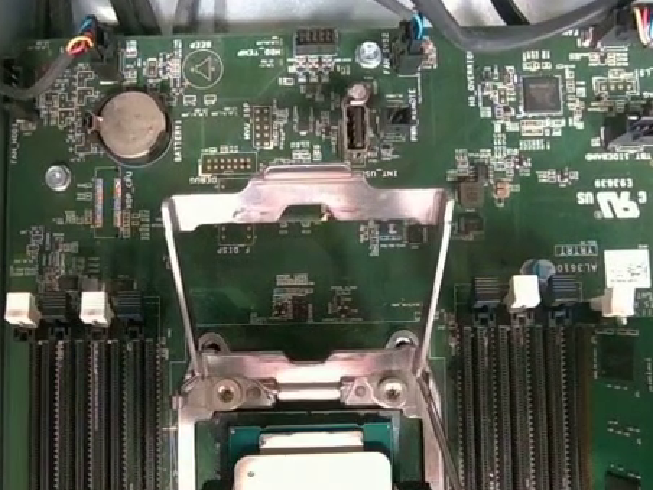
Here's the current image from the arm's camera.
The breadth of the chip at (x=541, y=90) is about twelve millimetres.
